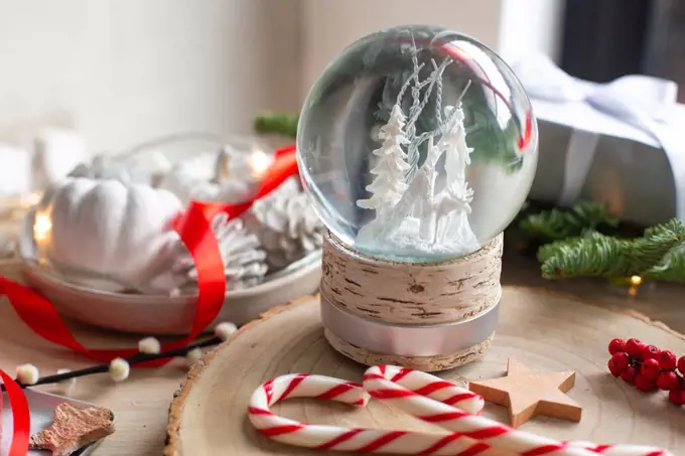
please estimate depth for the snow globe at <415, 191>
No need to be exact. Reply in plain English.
Around 55 centimeters.

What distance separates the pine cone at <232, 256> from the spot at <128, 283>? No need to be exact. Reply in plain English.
About 5 centimeters, straight-line.

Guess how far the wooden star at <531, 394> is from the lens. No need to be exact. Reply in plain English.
That's 54 centimeters.

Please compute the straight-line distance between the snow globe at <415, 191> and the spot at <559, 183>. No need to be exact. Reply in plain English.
Looks like 17 centimeters.

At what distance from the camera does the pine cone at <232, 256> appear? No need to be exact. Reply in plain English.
Roughly 64 centimeters.

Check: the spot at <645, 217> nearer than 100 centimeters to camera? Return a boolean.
true

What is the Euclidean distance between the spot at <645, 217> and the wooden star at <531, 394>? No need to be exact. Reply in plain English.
I'd say 18 centimeters.

